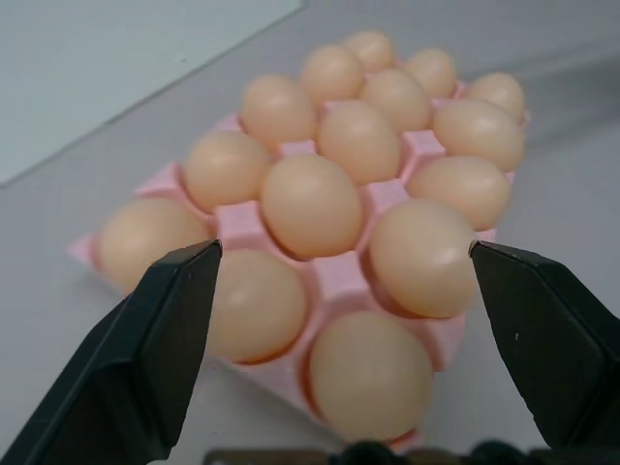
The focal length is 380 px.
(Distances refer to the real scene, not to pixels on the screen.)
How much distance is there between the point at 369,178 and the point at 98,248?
0.359 ft

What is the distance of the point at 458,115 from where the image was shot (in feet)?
0.604

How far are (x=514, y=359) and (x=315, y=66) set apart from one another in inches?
6.93

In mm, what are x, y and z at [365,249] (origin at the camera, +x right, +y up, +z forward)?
(21, -5, 149)

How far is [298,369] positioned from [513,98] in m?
0.194

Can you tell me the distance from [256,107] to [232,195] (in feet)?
0.172

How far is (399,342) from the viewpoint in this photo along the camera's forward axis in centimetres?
11.7

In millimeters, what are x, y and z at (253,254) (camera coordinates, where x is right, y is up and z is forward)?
(-19, -6, 127)

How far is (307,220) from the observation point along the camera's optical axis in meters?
0.136

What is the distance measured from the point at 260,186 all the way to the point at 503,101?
152 millimetres

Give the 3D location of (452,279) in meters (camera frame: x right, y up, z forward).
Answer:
(0.046, -0.014, 0.125)

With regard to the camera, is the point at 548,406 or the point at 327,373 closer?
the point at 548,406

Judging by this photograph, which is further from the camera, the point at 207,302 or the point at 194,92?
the point at 194,92

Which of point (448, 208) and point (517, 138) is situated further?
point (517, 138)

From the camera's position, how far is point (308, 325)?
131 mm

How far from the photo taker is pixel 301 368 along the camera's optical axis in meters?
0.119

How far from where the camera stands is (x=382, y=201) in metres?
0.157

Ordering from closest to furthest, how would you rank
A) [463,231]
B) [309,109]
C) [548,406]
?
[548,406], [463,231], [309,109]

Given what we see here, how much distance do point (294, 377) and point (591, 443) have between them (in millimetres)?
74

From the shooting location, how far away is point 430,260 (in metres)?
0.126

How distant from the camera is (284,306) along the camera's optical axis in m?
0.121

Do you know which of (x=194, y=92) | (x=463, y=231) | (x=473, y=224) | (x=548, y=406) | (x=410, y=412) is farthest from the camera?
(x=194, y=92)

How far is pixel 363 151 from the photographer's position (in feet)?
0.538
